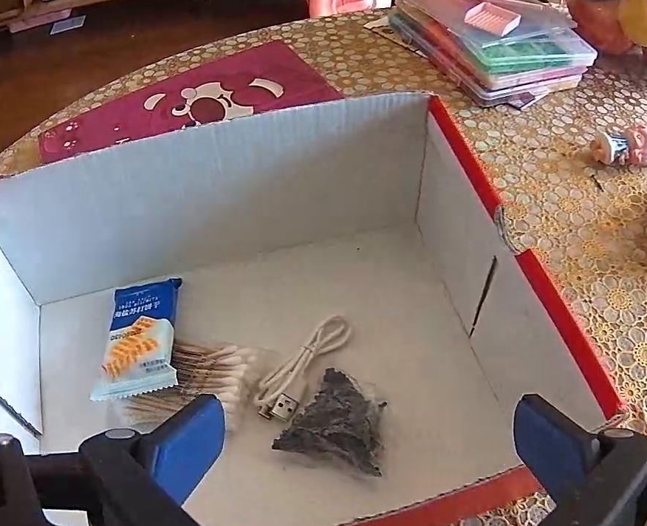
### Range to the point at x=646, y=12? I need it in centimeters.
44.9 cm

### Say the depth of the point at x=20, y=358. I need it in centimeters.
28.9 cm

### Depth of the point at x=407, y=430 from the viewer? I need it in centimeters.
28.5 cm

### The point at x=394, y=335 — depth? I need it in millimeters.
322 mm

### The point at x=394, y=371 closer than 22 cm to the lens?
No

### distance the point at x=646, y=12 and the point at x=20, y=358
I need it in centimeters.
61.5 cm

